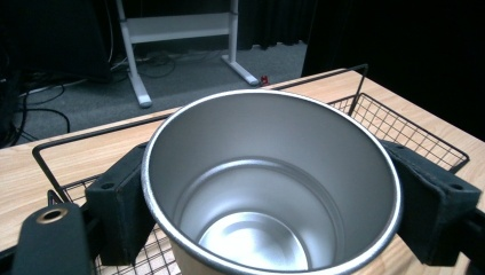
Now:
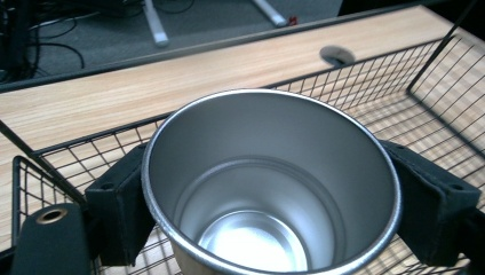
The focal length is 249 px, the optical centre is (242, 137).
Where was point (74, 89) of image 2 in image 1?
[76, 146]
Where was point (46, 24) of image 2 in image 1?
[35, 92]
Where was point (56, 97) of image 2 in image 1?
[61, 153]
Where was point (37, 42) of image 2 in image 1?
[24, 109]
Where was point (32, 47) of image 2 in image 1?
[19, 113]
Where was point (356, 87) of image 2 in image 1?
hidden
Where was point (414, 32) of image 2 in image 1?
[348, 89]
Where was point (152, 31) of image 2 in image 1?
[137, 94]
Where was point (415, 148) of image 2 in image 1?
hidden
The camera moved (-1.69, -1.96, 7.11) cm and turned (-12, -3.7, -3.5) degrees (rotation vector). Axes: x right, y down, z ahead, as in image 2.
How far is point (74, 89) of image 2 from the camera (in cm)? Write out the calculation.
In image 1: (76, 146)
Lens distortion: small
Corrected for the turn = (76, 146) rotated by (12, 3.7, 3.5) degrees = (97, 85)
Parallax in x = 97 - 74 = 23 px
Pixels from centre = 97 - 242 = -145 px
Depth = (focal length × move right - pixels from centre × move ahead) / parallax = (249 × (-1.69) - (-145) × 7.11) / 23 = (-420.81 - (-1030.95)) / 23 = 610.14 / 23 = 26.5 cm
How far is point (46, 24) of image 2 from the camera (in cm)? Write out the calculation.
In image 1: (35, 92)
Lens distortion: small
Corrected for the turn = (35, 92) rotated by (12, 3.7, 3.5) degrees = (53, 26)
Parallax in x = 53 - 46 = 7 px, too small to triangulate
Depth ≈ 141.3 cm
